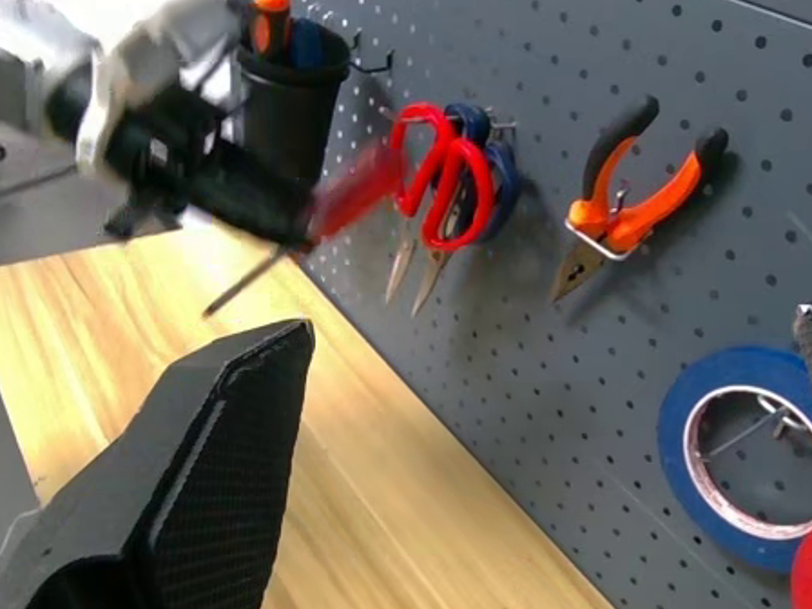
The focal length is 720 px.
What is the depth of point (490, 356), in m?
0.559
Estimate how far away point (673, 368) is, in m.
0.413
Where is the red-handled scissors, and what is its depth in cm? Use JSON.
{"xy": [452, 153], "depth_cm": 42.9}
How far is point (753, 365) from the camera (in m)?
0.348
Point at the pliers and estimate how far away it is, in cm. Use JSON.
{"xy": [608, 231], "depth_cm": 38.0}
